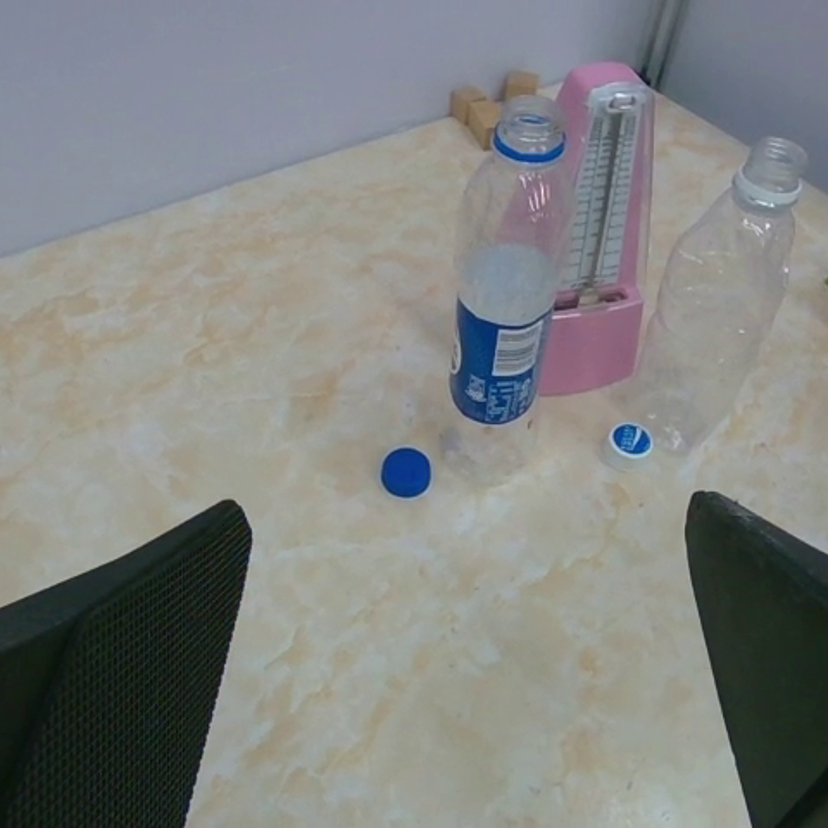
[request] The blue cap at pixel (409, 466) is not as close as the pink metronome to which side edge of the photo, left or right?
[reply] right
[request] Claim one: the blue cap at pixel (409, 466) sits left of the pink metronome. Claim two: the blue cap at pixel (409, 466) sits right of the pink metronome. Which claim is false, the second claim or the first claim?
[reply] the second claim
